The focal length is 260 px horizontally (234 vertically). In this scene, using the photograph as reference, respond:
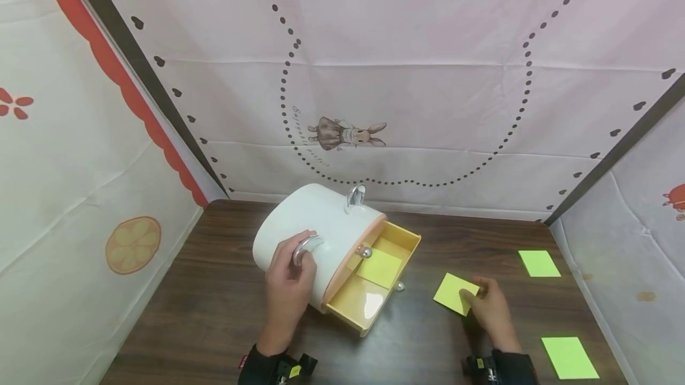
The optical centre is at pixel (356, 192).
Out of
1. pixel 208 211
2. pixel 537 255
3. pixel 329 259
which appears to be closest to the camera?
pixel 329 259

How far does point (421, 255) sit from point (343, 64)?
0.521 m

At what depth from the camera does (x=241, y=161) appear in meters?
0.661

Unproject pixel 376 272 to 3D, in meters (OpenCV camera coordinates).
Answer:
(0.042, 0.184, 0.542)

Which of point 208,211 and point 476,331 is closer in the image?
point 476,331

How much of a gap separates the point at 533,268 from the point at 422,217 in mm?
308

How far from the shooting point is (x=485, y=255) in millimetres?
671

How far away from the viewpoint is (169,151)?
609 mm

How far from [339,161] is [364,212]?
8.36 inches

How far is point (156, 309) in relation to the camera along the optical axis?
1.917ft

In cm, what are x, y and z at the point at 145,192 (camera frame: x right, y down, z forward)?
(-44.3, -0.1, 54.9)

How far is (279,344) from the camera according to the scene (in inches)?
14.30

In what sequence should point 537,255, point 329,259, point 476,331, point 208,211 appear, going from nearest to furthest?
1. point 329,259
2. point 476,331
3. point 537,255
4. point 208,211

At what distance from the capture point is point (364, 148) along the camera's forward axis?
612mm

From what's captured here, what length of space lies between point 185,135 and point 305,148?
27.4cm

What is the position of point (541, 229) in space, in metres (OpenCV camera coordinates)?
(0.520, 0.114, 0.732)

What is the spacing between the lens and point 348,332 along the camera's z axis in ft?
1.809

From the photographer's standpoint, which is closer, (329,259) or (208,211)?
(329,259)

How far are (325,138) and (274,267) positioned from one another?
0.338 metres

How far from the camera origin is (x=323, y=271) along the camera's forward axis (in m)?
0.411

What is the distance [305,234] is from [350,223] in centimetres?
8.9

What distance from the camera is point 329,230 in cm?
43.6
